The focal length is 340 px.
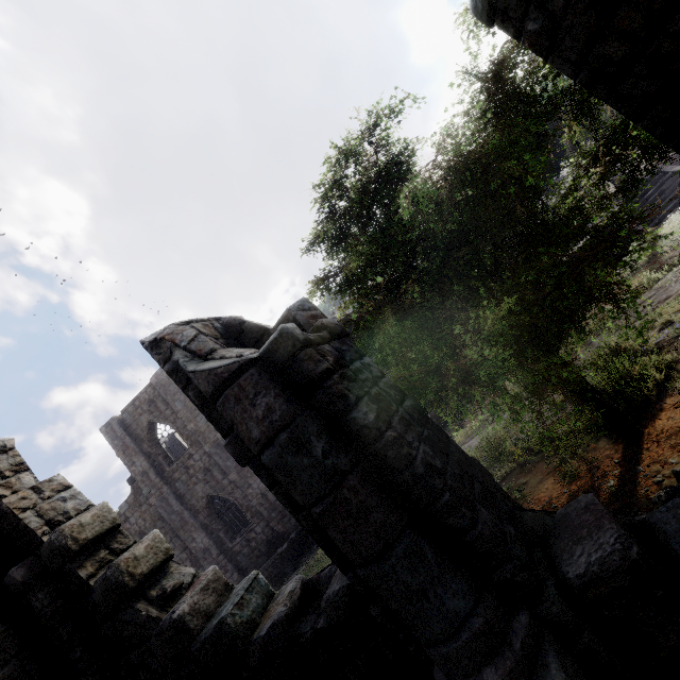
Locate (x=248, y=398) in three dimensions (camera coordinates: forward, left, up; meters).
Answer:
(2.89, 0.78, -0.50)

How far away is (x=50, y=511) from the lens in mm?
5148

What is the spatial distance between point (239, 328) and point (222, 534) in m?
20.6

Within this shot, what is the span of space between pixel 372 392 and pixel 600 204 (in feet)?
18.1

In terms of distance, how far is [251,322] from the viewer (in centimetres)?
438

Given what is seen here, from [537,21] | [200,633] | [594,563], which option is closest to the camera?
[594,563]

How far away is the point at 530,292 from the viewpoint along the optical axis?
3.65m

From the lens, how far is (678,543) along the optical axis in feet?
8.98

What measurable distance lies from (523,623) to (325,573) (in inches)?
96.4

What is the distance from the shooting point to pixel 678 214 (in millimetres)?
14219

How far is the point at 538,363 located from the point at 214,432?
2026 centimetres

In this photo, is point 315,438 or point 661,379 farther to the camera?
point 661,379

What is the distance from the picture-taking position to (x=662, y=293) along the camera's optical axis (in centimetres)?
1017

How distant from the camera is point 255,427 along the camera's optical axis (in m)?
2.83

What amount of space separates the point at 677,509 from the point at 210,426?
21167 millimetres

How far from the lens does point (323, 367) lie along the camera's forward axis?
2.97 metres

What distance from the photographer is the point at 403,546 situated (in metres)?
2.59

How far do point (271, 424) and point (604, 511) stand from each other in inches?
118

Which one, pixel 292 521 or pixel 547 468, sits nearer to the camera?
pixel 547 468

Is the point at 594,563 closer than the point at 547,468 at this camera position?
Yes

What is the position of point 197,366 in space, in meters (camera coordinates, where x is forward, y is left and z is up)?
(3.13, 1.32, -0.24)

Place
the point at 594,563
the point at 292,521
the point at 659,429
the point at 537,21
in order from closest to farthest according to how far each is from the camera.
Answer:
the point at 594,563 → the point at 537,21 → the point at 659,429 → the point at 292,521

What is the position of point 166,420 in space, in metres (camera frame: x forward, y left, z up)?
(21.52, 10.99, -5.08)
